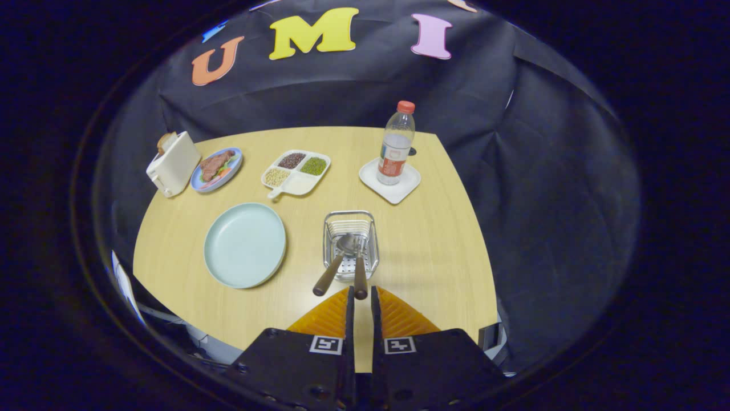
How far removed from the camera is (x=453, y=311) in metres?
0.259

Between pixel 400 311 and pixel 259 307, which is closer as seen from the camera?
pixel 400 311

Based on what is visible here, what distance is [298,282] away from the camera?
287 mm

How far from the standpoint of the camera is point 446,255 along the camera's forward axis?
1.100ft

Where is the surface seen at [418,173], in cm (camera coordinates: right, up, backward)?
(12.8, 10.7, -46.5)

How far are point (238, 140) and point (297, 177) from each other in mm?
455

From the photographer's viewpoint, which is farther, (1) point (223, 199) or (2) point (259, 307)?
(1) point (223, 199)

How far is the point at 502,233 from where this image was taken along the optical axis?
0.769 m

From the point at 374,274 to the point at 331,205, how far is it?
19.6 centimetres

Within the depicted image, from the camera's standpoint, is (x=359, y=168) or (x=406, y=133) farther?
(x=359, y=168)

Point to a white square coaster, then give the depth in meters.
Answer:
(394, 193), 0.428 meters

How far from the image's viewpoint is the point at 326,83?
0.525 meters

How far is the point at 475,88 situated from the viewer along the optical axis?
50.7 centimetres

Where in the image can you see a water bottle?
(396,144)

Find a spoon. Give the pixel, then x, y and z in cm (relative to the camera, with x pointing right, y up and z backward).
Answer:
(329, 273), at (-4.5, -8.3, -19.1)

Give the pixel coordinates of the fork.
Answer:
[360, 273]

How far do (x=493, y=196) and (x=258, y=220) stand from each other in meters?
1.008

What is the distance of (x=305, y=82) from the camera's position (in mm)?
506

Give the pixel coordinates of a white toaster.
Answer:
[172, 162]

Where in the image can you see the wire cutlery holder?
[350, 244]

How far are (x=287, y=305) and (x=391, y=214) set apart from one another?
0.977 ft

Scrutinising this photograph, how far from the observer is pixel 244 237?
32.1 cm

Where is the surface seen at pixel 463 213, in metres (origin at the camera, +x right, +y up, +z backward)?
(0.228, -0.013, -0.406)
